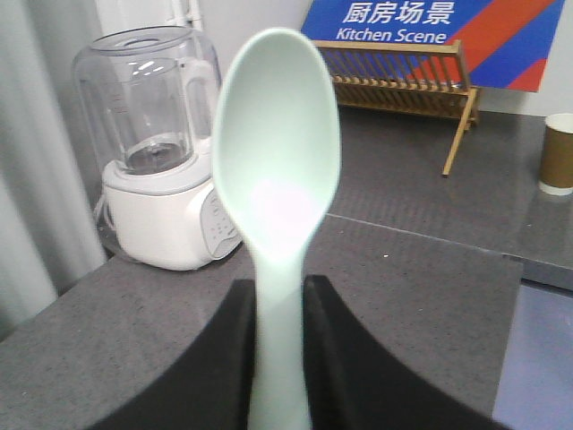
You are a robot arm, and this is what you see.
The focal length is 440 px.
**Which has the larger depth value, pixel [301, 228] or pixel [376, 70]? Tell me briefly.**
Pixel [376, 70] is the more distant one.

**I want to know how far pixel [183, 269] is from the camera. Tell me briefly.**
I'd say 75.1 cm.

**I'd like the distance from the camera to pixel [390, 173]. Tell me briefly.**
Depth: 98.5 cm.

